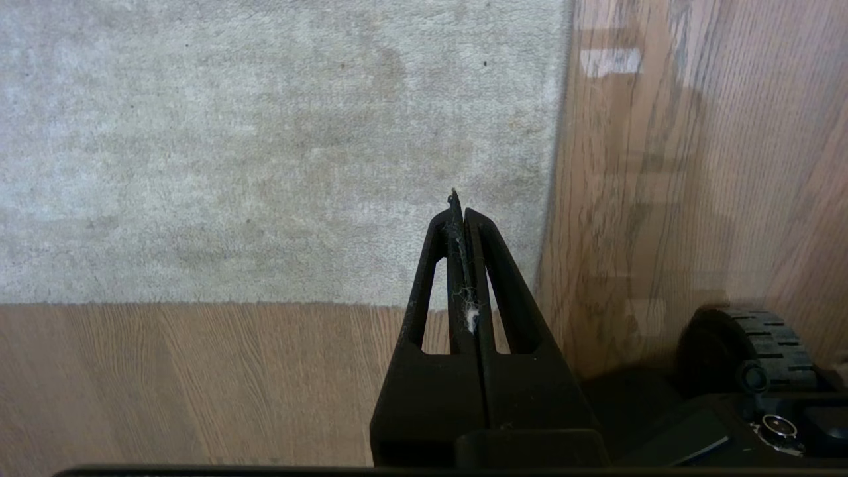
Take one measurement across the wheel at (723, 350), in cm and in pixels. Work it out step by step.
True size ~ 13.3 cm
Endpoints: (677, 352), (803, 347)
Size in pixels = sqrt((803 - 677)**2 + (352 - 347)**2) = 126 px
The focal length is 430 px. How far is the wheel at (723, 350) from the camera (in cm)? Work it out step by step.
Depth = focal length * true size / size in pixels = 430 * 13.3 / 126 = 45.4 cm
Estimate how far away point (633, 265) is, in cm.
50.9
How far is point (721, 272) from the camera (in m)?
0.51
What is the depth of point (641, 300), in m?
0.53
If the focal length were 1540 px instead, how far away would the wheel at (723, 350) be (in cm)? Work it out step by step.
Depth = focal length * true size / size in pixels = 1540 * 13.3 / 126 = 162.6 cm
